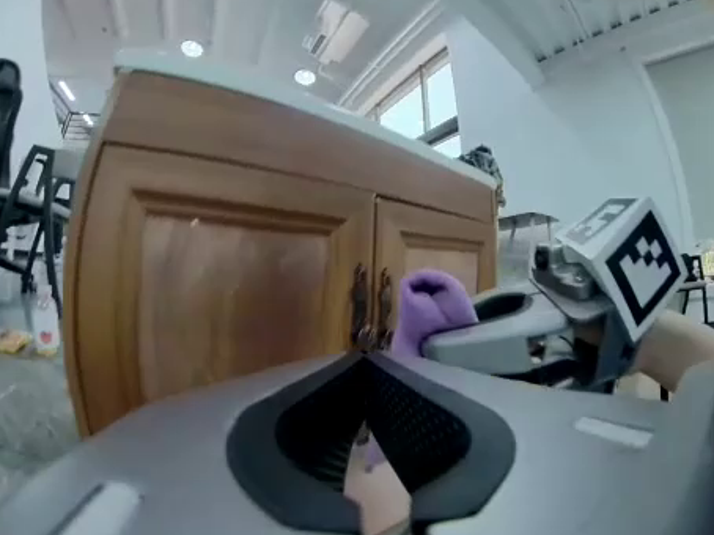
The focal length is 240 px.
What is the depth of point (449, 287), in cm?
16.7
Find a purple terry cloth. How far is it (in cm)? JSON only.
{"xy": [436, 304], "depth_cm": 16.5}
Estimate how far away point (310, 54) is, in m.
4.530
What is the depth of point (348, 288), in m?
0.248
